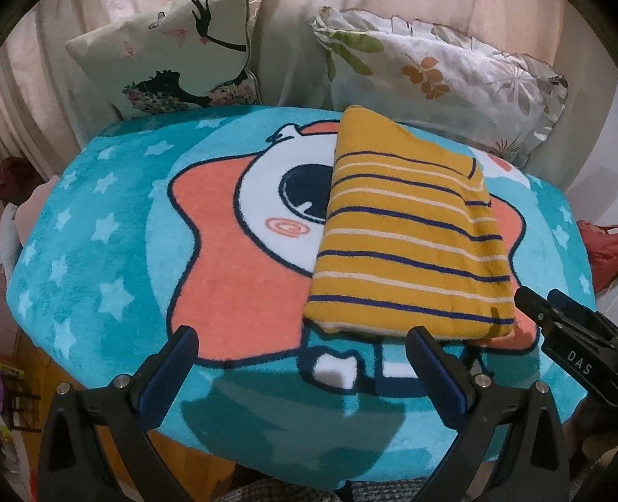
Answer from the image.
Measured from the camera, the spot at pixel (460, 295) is 18.6 cm away.
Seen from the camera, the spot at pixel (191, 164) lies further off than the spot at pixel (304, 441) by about 15.4 cm.
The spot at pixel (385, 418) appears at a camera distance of 16.8 cm.
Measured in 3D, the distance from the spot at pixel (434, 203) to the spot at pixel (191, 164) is 31.7 cm.
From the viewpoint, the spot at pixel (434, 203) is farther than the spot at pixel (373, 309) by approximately 3.6 cm.
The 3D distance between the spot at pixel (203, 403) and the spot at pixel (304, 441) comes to 9.2 cm.
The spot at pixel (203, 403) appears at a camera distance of 16.9 cm.
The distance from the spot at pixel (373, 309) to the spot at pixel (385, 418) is 10.1 cm.
